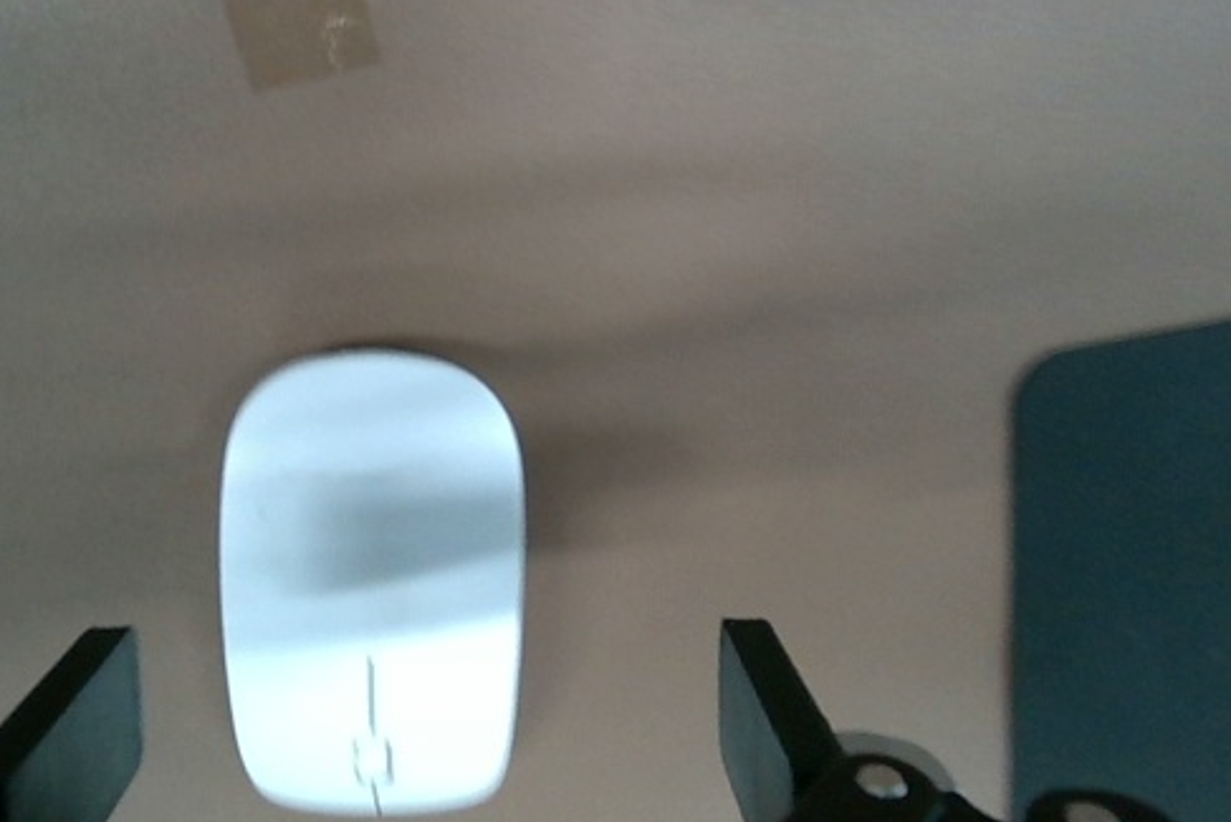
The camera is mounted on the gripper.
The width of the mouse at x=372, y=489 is 2.3 inches.
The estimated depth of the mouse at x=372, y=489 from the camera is 7.4 inches.
